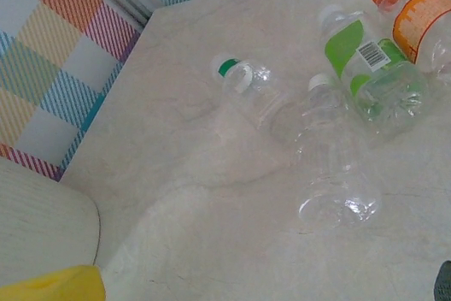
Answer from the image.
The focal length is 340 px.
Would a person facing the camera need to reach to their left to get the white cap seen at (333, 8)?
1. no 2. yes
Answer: 2. yes
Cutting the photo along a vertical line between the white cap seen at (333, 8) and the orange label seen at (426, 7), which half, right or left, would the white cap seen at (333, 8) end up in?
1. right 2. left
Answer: 2. left
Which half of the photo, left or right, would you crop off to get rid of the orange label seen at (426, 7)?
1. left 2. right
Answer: 2. right
